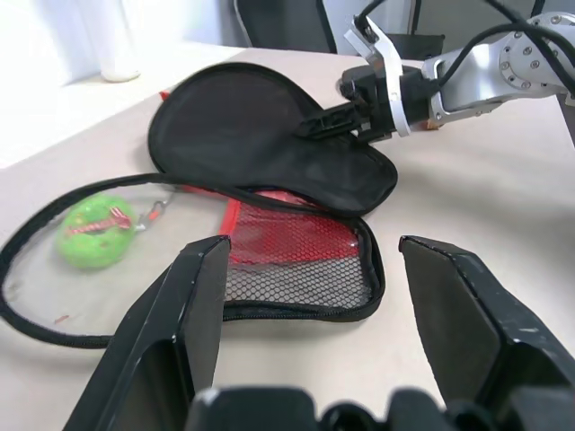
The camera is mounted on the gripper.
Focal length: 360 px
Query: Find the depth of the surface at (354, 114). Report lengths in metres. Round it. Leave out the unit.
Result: 0.34
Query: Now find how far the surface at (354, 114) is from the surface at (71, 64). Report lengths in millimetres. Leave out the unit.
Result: 576
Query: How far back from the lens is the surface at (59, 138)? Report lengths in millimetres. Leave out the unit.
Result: 461
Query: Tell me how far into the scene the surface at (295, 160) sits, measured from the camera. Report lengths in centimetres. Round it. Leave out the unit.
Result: 37
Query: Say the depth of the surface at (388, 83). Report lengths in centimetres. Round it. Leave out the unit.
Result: 31
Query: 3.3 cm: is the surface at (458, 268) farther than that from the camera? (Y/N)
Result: Y
